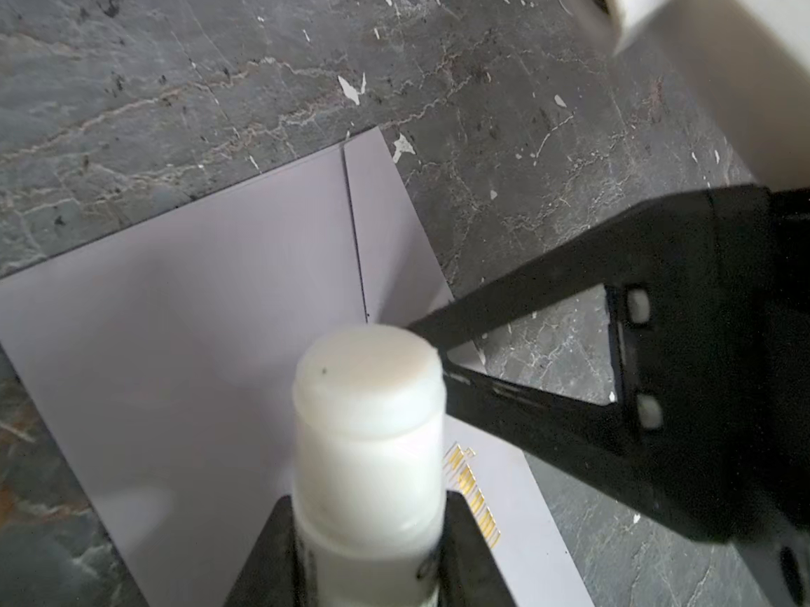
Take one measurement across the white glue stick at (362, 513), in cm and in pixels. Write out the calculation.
Actual span ≈ 2.2 cm
Edge pixels: (294, 513), (443, 513)
Apparent span = 443 − 294 = 149 px
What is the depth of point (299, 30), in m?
0.142
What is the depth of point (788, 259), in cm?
8.9
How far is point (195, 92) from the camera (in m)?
0.119
